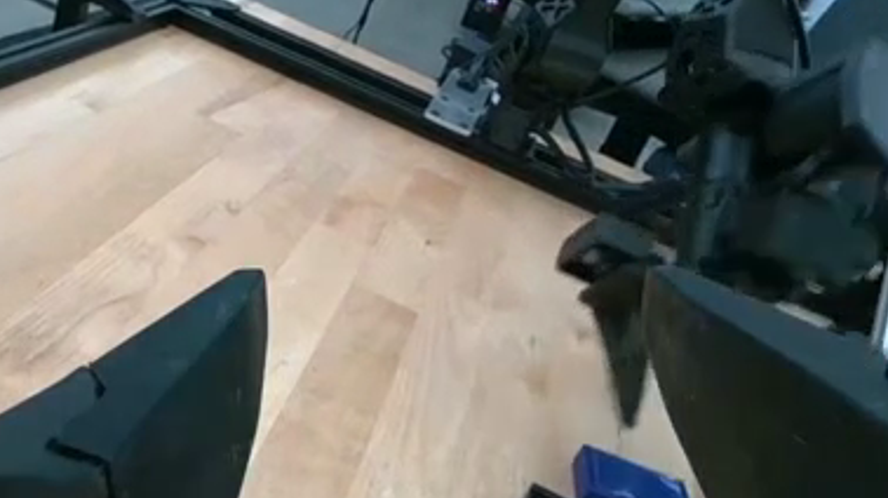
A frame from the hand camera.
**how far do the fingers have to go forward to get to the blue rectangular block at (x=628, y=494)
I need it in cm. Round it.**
22 cm.

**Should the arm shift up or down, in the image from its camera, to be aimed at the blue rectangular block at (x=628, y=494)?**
Down.

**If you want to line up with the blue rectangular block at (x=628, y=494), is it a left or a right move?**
Right.

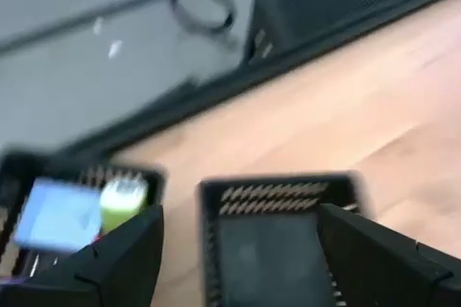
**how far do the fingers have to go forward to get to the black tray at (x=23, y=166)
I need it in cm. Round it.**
10 cm.

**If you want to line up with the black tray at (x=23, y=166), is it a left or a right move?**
Left.

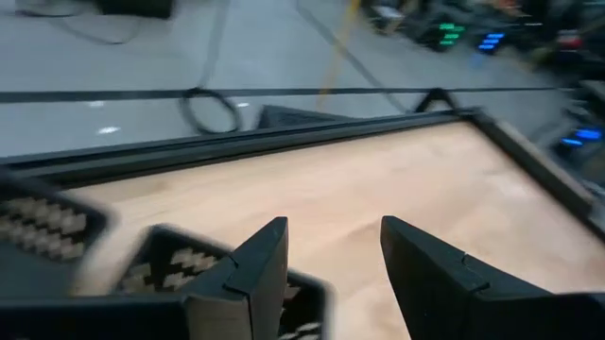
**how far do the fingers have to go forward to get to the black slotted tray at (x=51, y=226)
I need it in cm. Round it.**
5 cm.

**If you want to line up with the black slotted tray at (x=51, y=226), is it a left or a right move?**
Left.

